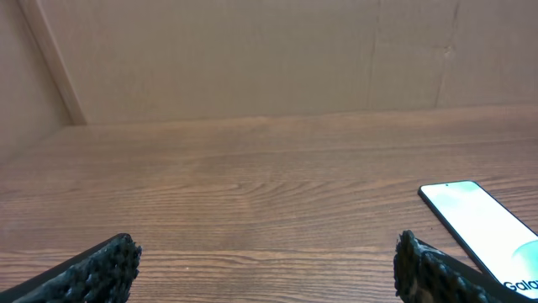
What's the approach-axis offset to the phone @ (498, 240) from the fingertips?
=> 14.0 centimeters.
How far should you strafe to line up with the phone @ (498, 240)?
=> Best guess: 23.6 centimeters right.
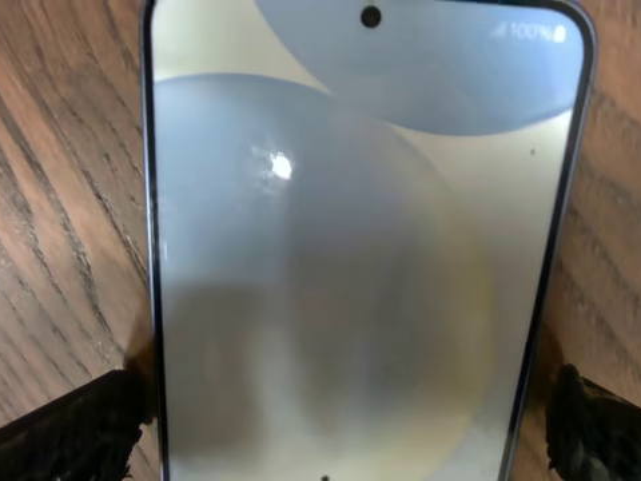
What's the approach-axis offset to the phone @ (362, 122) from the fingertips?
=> 1.1 centimeters.
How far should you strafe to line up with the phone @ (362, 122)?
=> Best guess: 0.3 centimeters right.
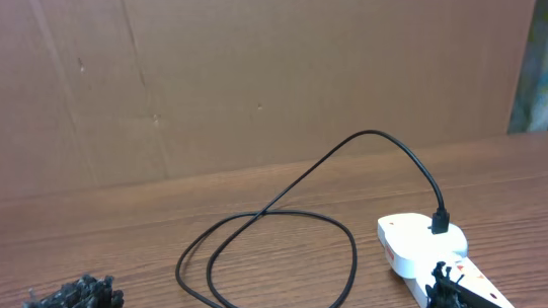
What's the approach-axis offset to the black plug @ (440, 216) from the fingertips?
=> 18.4 centimeters.
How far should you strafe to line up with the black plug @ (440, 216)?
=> Best guess: 15.2 centimeters right.
